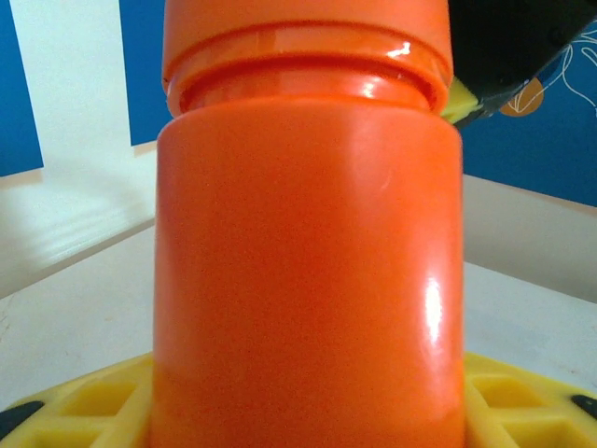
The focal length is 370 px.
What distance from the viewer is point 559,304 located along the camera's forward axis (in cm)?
52.4

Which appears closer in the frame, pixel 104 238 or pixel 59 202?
pixel 59 202

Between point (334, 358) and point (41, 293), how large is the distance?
0.476 m

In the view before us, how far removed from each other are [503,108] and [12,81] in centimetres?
63.1

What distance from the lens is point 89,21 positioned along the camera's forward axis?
1.370 ft

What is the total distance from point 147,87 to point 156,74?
0.079 feet

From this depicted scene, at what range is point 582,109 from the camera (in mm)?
514

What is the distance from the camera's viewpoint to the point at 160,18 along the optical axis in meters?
0.502

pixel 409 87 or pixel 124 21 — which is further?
pixel 124 21

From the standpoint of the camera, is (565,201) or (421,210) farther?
(565,201)

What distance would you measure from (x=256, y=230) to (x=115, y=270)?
48.3 centimetres

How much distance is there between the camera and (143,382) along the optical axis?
0.227ft

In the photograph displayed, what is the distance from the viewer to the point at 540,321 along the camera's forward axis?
0.484 metres

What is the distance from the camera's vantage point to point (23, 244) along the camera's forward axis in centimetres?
42.5

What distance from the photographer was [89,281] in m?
0.444

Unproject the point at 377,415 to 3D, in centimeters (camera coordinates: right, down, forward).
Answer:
(1.1, 2.7, 5.1)

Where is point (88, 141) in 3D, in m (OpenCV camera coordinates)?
(-0.267, -0.104, 0.460)

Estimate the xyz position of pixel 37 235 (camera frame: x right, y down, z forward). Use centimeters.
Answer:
(-31.4, 1.5, 43.7)

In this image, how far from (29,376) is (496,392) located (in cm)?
39.1

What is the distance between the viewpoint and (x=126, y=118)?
500 mm

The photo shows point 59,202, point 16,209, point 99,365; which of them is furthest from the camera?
point 59,202

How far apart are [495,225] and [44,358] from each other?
64.5 cm

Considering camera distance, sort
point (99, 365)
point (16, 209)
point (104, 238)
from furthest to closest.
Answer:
1. point (104, 238)
2. point (16, 209)
3. point (99, 365)
